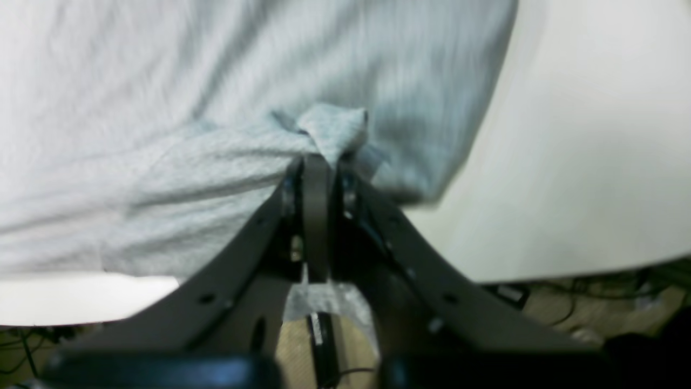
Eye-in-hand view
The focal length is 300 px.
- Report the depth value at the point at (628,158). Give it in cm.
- About 13.2 cm
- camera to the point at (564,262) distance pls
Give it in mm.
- About 140 mm
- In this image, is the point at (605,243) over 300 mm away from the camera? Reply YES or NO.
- NO
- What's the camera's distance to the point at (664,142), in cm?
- About 12.8 cm
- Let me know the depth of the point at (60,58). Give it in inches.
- About 8.6 in
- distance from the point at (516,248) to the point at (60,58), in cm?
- About 33.4 cm
